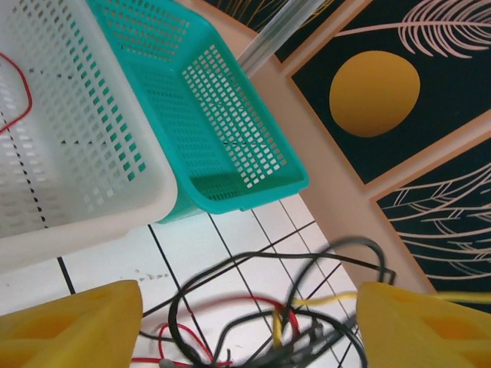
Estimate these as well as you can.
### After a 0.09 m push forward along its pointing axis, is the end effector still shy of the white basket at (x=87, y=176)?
yes

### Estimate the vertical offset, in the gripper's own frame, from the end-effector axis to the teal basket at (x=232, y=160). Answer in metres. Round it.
down 0.12 m

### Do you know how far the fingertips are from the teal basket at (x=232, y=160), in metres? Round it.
0.43 m

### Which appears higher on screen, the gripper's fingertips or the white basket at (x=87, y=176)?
the white basket at (x=87, y=176)

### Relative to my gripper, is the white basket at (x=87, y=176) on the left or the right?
left

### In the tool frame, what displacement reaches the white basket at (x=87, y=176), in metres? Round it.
left 0.15 m; down 0.05 m; forward 0.19 m

